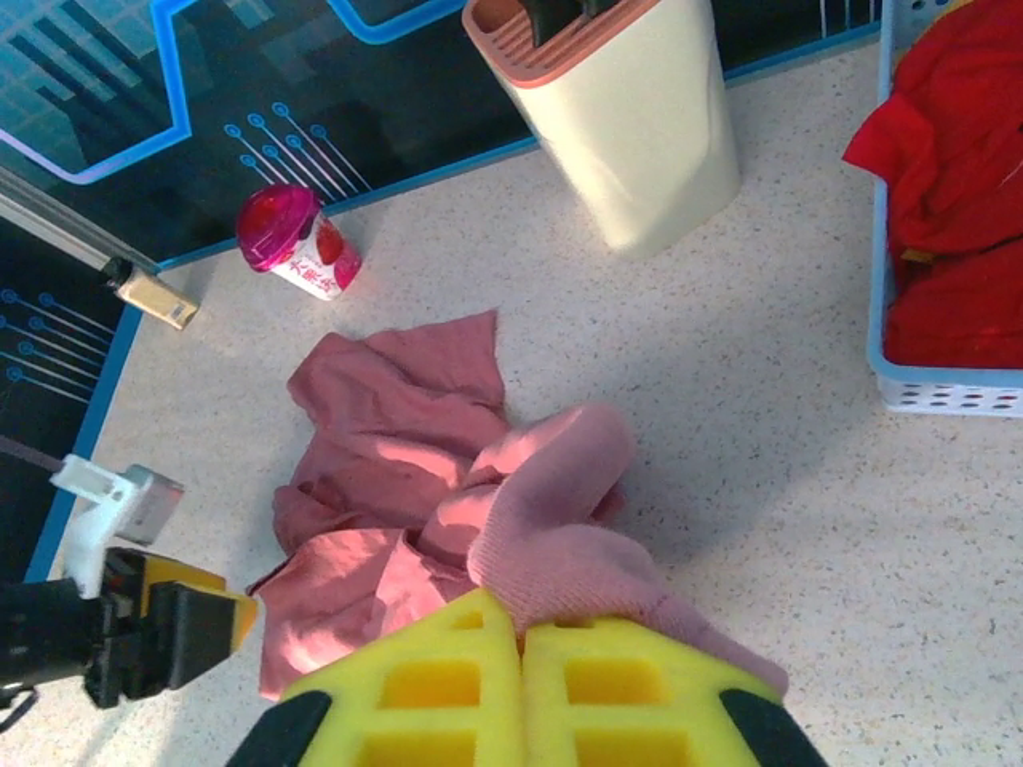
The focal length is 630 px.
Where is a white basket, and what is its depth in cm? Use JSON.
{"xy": [911, 390], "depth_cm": 34.9}
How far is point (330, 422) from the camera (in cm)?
58.8
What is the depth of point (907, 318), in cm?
34.1
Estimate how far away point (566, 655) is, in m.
0.07
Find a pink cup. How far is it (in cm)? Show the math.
Location: (290, 240)
Endpoints: (254, 193), (333, 298)
Size in pixels = sqrt((333 - 254)^2 + (298 - 193)^2) = 131 px
Actual size: about 12.9 cm
Distance = focal length * actual size / size in pixels = 630 * 12.9 / 131 = 62.0 cm
